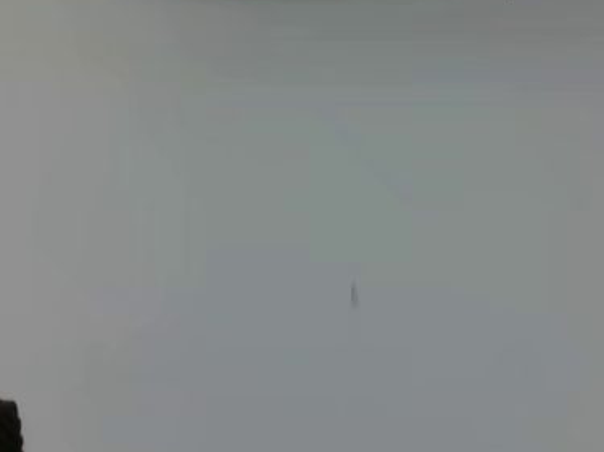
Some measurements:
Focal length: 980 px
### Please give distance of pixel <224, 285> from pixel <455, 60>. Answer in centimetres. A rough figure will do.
about 17 cm

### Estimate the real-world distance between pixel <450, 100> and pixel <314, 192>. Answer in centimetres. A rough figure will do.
about 9 cm

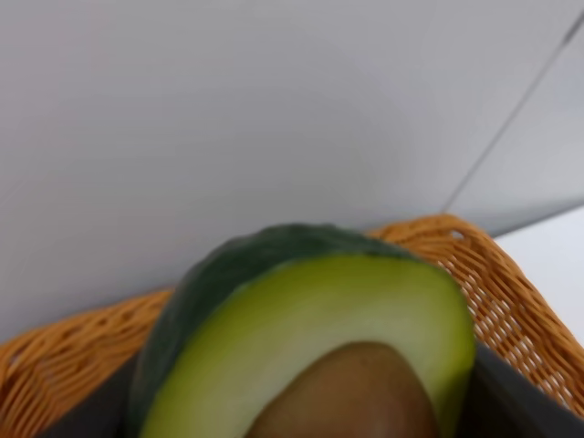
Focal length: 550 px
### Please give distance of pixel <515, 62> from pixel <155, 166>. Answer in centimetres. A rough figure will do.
about 23 cm

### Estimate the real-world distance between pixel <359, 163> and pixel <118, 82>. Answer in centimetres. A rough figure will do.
about 18 cm

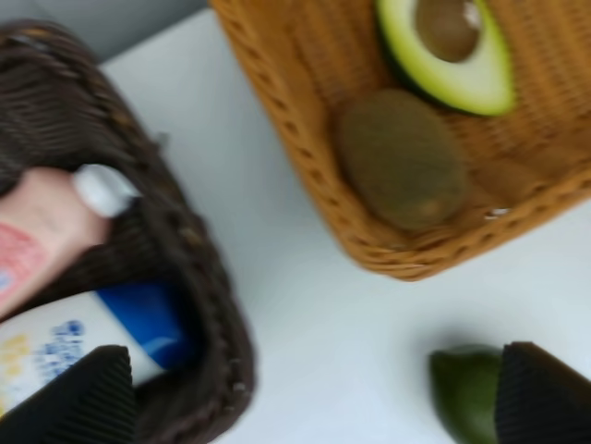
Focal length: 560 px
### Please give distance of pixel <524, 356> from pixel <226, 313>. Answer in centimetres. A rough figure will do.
about 17 cm

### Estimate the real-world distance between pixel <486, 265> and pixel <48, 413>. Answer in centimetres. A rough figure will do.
about 29 cm

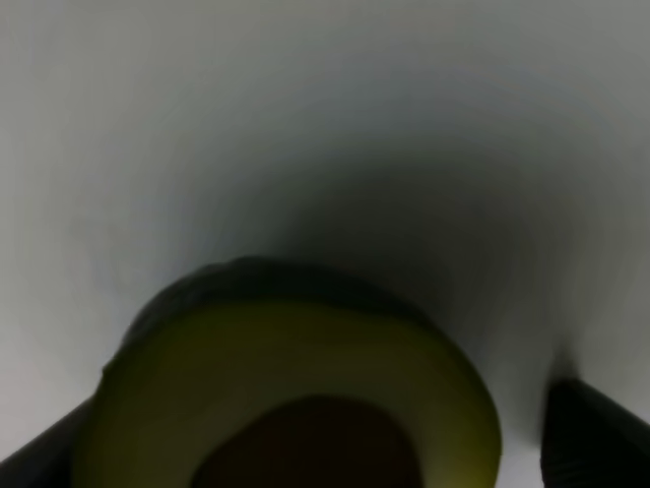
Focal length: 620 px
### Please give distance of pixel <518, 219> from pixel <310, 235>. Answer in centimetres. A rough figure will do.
about 4 cm

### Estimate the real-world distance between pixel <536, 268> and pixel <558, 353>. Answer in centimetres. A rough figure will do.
about 2 cm

